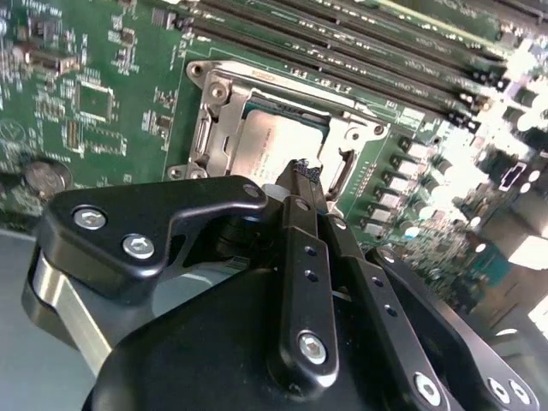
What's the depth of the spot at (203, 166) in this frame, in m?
About 0.177 m.

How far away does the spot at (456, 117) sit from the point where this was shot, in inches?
About 6.3 in.

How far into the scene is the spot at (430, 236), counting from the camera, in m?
About 0.209 m.

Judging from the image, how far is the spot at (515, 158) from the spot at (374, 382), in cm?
About 15.7 cm.

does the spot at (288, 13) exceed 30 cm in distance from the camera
Nope.

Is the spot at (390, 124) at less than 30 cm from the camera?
Yep.

